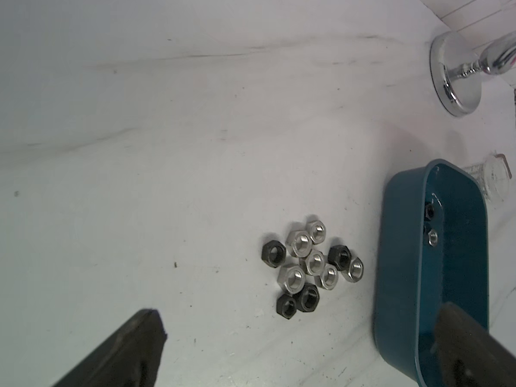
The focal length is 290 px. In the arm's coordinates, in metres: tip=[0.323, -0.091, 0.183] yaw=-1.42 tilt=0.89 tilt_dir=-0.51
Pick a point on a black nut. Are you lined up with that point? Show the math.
Black nut: at (274, 252)
Going straight down, the gripper lands at: (158, 257)
Error right in the picture ≈ 0.110 m
Error up in the picture ≈ -0.005 m
Picture right, in the arm's axes = (cos(yaw), sin(yaw)) = (cos(-1.42), sin(-1.42)) = (0.150, -0.989)
Picture up, in the arm's axes = (-sin(yaw), cos(yaw)) = (0.989, 0.150)
Move = error right · picture right + error up · picture up = 0.110 · (0.150, -0.989) + (-0.005) · (0.989, 0.150) = (0.012, -0.110) m
Target = tip + move = (0.323, -0.091) + (0.012, -0.110) = (0.335, -0.201) m
Length of the move = √(0.012² + (-0.110)²) = 0.111 m
Lined up (within 0.02 m)? 0.111 ≥ 0.02, so no
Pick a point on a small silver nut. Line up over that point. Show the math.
Small silver nut: at (291, 276)
Going straight down, the gripper lands at: (158, 257)
Error right in the picture ≈ 0.129 m
Error up in the picture ≈ -0.027 m
Picture right, in the arm's axes = (cos(yaw), sin(yaw)) = (cos(-1.42), sin(-1.42)) = (0.150, -0.989)
Picture up, in the arm's axes = (-sin(yaw), cos(yaw)) = (0.989, 0.150)
Move = error right · picture right + error up · picture up = 0.129 · (0.150, -0.989) + (-0.027) · (0.989, 0.150) = (-0.007, -0.132) m
Target = tip + move = (0.323, -0.091) + (-0.007, -0.132) = (0.316, -0.223) m
Length of the move = √((-0.007)² + (-0.132)²) = 0.132 m
Lined up to begin with (within 0.02 m)? 0.132 ≥ 0.02, so no
